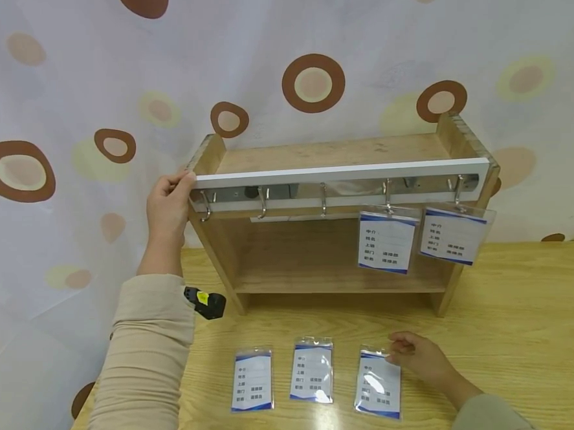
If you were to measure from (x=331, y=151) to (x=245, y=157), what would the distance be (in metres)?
0.151

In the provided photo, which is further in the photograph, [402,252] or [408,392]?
[408,392]

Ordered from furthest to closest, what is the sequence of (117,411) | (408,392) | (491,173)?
(408,392) > (491,173) > (117,411)

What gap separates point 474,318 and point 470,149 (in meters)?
0.372

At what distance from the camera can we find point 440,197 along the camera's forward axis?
39.2cm

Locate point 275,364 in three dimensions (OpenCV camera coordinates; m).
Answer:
(-0.021, 0.298, 0.580)

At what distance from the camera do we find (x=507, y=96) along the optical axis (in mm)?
494

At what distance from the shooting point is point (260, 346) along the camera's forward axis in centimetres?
60.9

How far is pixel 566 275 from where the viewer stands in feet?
2.094

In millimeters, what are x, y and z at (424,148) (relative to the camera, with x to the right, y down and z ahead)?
(220, -118, 514)

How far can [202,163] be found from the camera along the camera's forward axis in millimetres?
495

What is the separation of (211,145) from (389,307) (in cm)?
47.6

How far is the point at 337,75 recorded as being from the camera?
506mm

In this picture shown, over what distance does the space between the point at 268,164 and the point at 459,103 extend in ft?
1.055

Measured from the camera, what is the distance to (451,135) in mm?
465

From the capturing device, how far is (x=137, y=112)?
1.816ft

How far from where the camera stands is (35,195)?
46.5 cm

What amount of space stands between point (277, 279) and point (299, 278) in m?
0.040

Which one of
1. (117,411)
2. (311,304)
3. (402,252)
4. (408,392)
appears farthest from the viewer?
(311,304)

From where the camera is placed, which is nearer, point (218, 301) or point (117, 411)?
point (117, 411)

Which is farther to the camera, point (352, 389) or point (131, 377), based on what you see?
point (352, 389)

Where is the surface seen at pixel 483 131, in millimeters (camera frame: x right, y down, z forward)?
(328, -156, 538)

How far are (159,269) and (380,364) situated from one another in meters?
0.423
